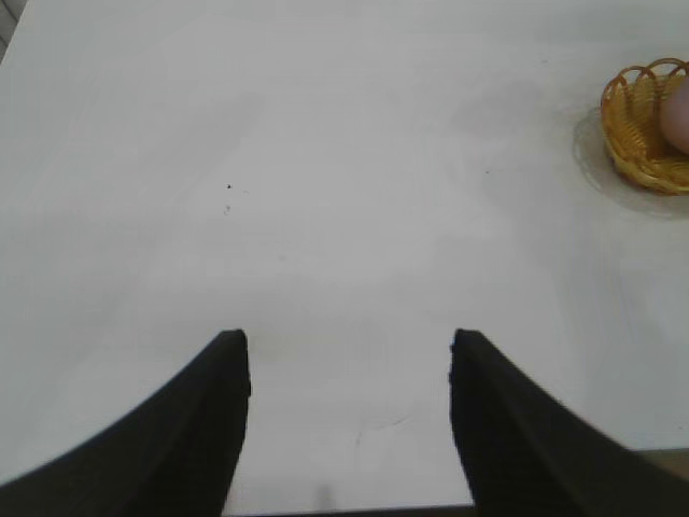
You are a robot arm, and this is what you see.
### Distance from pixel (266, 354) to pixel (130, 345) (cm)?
8.1 cm

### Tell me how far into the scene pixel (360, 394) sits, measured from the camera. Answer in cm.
32.5 cm

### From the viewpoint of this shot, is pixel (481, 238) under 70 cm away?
Yep

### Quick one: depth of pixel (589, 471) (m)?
0.071 m

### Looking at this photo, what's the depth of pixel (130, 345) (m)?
0.334 m

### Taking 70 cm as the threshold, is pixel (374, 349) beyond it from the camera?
Nope

